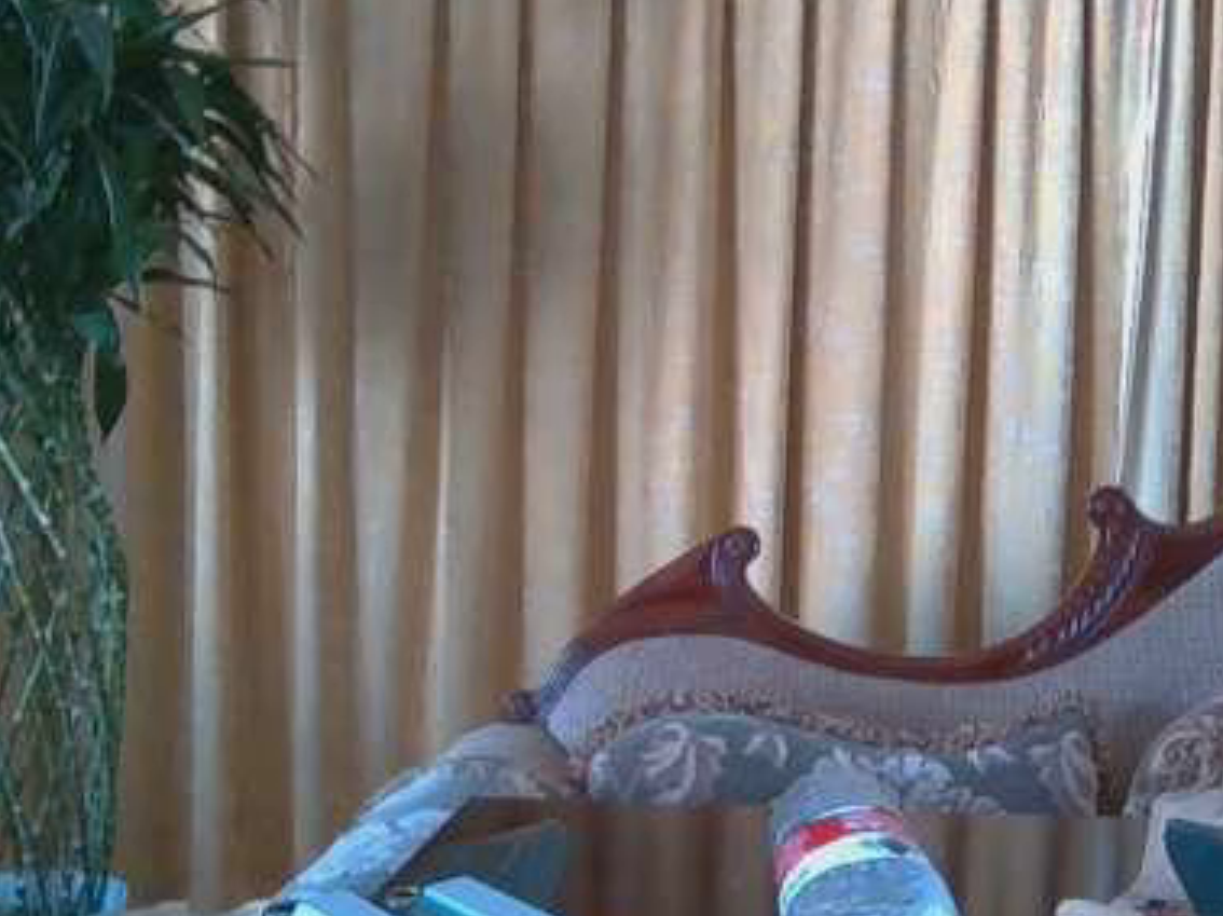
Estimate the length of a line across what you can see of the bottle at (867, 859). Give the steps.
Actual size ≈ 6.3 cm
Edges: (774, 859), (926, 859)
Size in the image = 926 - 774 = 152 px
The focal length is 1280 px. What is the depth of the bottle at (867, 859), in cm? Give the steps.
Distance from the camera = focal length * actual size / size in the image = 1280 * 6.3 / 152 = 53.1 cm
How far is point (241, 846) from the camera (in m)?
2.469
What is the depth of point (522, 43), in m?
2.371
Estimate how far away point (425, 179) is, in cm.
238.8
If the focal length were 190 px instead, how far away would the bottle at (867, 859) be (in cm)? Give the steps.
Distance from the camera = focal length * actual size / size in the image = 190 * 6.3 / 152 = 7.9 cm
